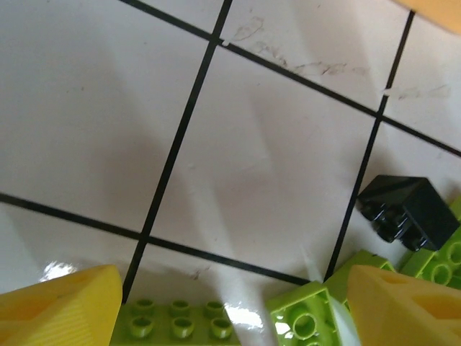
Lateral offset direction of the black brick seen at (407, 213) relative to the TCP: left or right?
right
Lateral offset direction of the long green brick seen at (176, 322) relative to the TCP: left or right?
left
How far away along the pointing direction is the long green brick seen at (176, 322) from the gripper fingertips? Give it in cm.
0.9 cm
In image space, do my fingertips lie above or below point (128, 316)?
above
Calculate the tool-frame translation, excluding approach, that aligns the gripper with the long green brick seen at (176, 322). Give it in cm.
2.3 cm to the left, then 3.5 cm down
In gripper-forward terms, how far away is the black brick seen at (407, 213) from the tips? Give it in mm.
39 mm
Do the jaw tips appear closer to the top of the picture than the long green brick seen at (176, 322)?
yes
